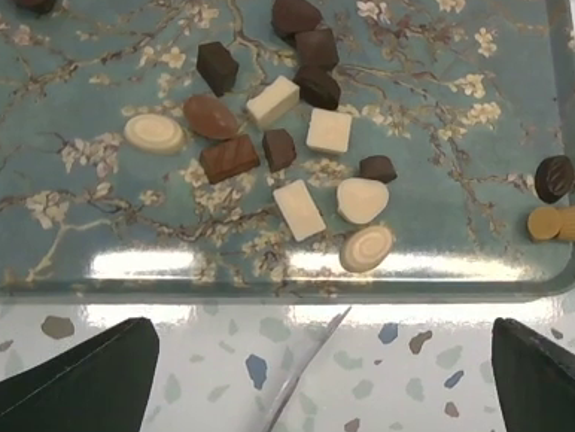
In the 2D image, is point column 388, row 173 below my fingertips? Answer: no
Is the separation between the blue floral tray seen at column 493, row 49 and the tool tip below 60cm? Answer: yes
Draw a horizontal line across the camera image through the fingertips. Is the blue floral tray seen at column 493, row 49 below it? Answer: no
